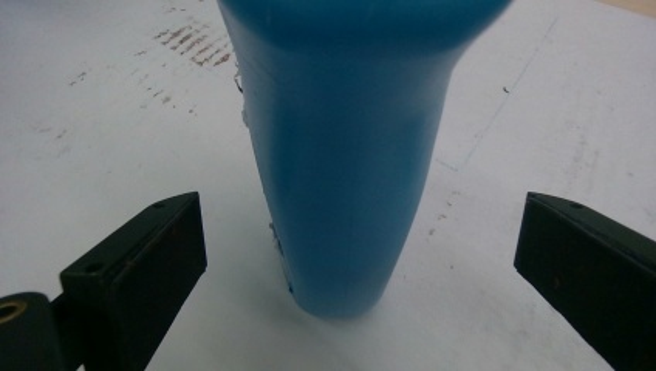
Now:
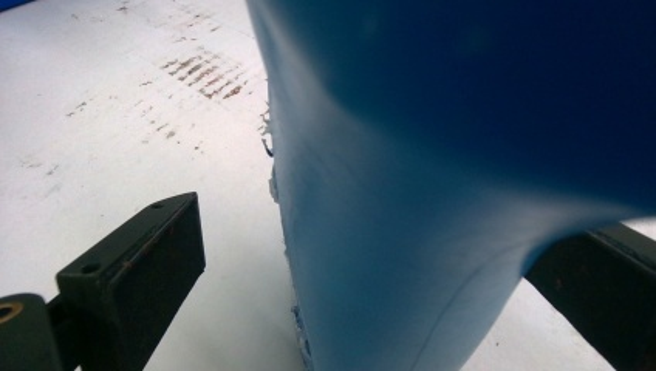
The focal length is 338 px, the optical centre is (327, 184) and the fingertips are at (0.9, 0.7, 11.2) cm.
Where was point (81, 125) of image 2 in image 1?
[83, 93]
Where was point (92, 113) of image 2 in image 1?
[92, 82]
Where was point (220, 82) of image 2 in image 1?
[210, 50]
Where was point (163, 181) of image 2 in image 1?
[162, 141]
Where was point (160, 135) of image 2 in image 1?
[156, 100]
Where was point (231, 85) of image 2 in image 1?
[220, 53]
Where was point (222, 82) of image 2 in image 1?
[212, 50]
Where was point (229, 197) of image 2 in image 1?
[222, 153]
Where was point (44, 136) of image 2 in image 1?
[50, 104]
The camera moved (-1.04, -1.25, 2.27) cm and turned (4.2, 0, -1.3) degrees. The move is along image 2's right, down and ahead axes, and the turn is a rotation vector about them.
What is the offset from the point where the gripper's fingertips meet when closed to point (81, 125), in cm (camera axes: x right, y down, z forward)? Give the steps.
Same point in image 1: (83, 93)
Lens distortion: small, but the point shifts too little to triangulate reliably
Estimated depth: about 21.9 cm
Right of the camera: about -16.2 cm
Down from the camera: about -3.9 cm
From the fingertips = (right, down, depth) - fingertips = (-16.2, -3.9, 21.9) - (0.9, 0.7, 11.2) = (-17.1, -4.6, 10.7) cm
If I closed now, would that point be between the fingertips? no
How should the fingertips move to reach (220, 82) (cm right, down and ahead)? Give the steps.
Same point in image 1: (210, 50)
Lens distortion: small
With the camera's turn undone = (210, 50) rotated by (-4.2, 0, 1.3) degrees = (216, 75)
Parallax in y = 75 - 82 = -7 px, too small to triangulate
Estimated depth: about 24.7 cm
Right of the camera = (x - centre x) * depth / focal length = (220 - 327) * 24.7 / 338 = -7.8 cm
Down from the camera = (y - centre y) * depth / focal length = (82 - 184) * 24.7 / 338 = -7.5 cm
From the fingertips = (right, down, depth) - fingertips = (-7.8, -7.5, 24.7) - (0.9, 0.7, 11.2) = (-8.7, -8.2, 13.5) cm
If I closed now, would that point be between the fingertips? no
